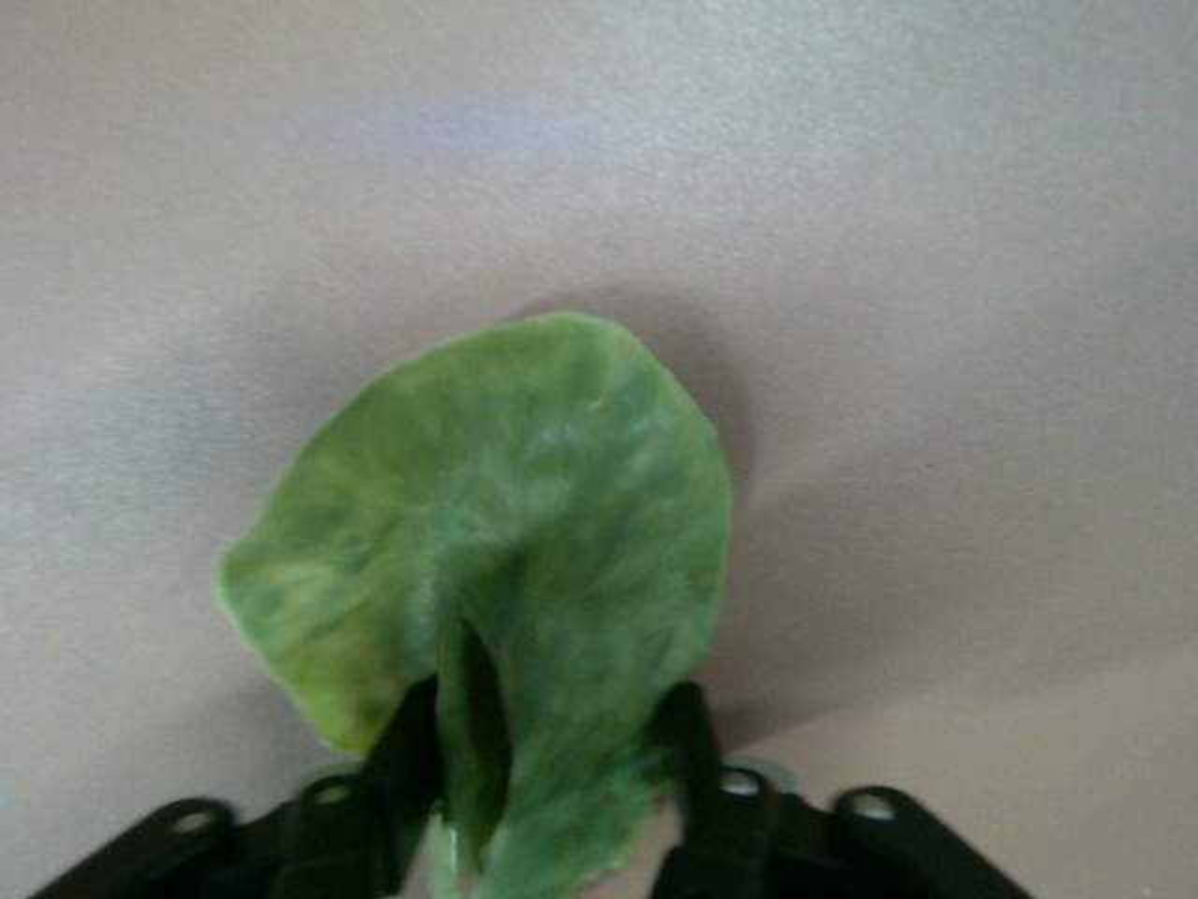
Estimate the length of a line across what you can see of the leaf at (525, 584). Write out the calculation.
True span ≈ 7.6 cm
Opposite edges: (350, 405), (650, 712)
Apparent span = sqrt((650 - 350)^2 + (712 - 405)^2) = 429 px
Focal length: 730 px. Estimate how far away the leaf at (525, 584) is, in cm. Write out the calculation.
Depth = focal length * true span / apparent span = 730 * 7.6 / 429 = 12.9 cm
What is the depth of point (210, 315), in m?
0.13
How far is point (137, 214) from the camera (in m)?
0.13
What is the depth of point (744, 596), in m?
0.14
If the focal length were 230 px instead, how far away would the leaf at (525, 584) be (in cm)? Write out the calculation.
Depth = focal length * true span / apparent span = 230 * 7.6 / 429 = 4.1 cm
